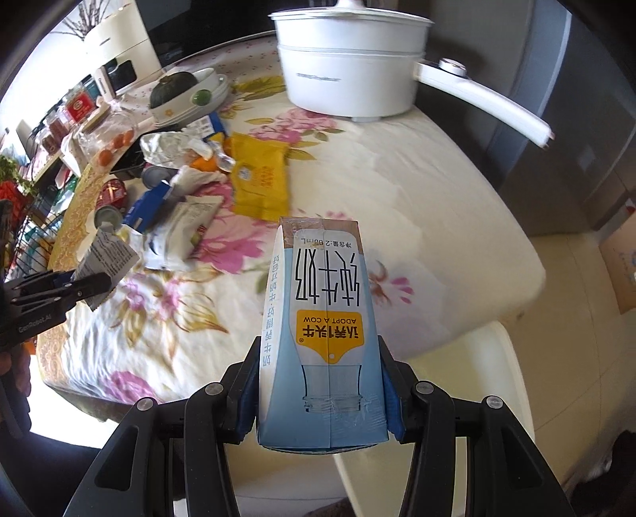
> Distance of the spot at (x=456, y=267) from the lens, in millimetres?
The distance from the camera to the spot at (x=456, y=267) is 200 mm.
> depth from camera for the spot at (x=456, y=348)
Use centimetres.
The spot at (x=456, y=348) has a depth from the camera of 25.5 cm.
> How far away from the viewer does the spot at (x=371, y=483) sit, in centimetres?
The distance from the camera to the spot at (x=371, y=483) is 17.4 cm.
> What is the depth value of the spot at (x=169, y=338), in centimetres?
The distance from the camera to the spot at (x=169, y=338) is 19.5 cm.
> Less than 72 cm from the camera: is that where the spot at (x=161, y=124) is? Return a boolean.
True
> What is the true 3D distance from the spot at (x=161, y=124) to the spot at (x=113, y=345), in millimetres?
Going straight from the spot at (x=161, y=124) to the spot at (x=113, y=345) covers 386 mm.
